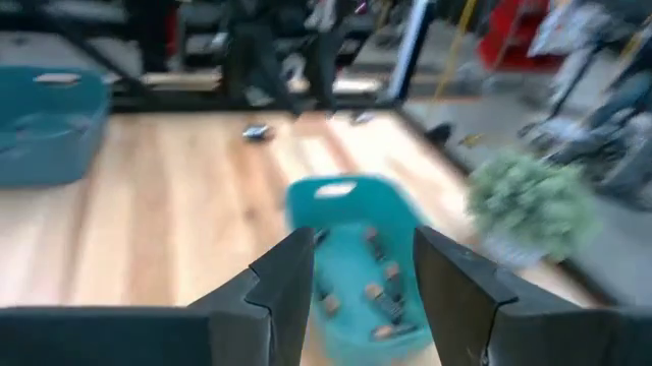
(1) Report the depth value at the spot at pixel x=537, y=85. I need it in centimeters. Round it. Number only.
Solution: 378
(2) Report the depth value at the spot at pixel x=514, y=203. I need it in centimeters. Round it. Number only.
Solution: 39
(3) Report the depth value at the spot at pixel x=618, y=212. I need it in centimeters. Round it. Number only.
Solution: 229
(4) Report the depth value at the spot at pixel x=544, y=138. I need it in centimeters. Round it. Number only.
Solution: 289
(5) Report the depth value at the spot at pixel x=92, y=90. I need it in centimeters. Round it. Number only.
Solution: 52
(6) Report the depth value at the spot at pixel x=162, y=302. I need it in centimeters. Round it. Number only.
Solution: 32
